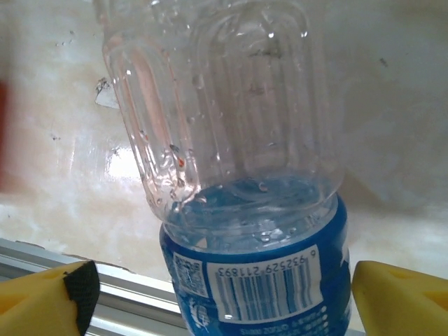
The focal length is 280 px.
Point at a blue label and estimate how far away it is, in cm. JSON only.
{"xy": [288, 290], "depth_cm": 7.5}
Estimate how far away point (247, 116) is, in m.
0.120
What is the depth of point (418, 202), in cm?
11.6
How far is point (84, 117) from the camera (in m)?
0.137
